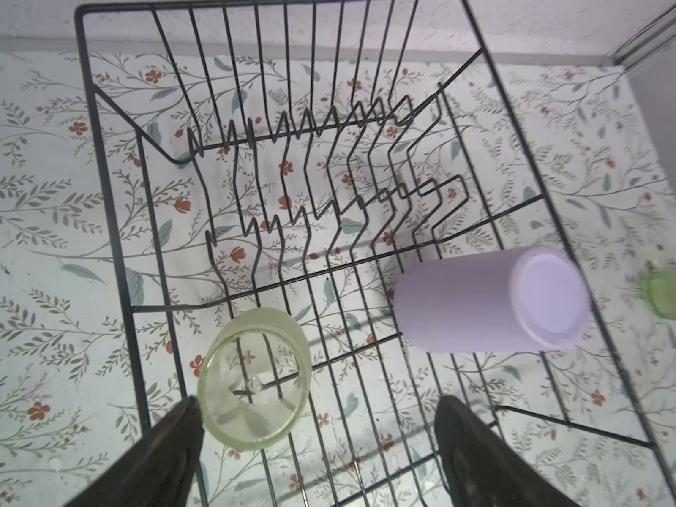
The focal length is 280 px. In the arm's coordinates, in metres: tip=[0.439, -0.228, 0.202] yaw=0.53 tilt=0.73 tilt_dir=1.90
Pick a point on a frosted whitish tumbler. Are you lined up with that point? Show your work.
Frosted whitish tumbler: pixel (255, 386)
Going straight down, the gripper lands at: (285, 356)
Error right in the image ~ -0.029 m
Error up in the image ~ -0.025 m
Image right, in the arm's axes = (cos(yaw), sin(yaw)) = (cos(0.53), sin(0.53)) = (0.863, 0.506)
Image up, in the arm's axes = (-sin(yaw), cos(yaw)) = (-0.506, 0.863)
Move = error right * image right + error up * image up = -0.029 * (0.863, 0.506) + (-0.025) * (-0.506, 0.863) = (-0.012, -0.036) m
Target = tip + move = (0.439, -0.228) + (-0.012, -0.036) = (0.427, -0.264) m
Distance to move = sqrt((-0.012)**2 + (-0.036)**2) = 0.038 m
Lined up (within 0.02 m)? 0.038 >= 0.02, so no
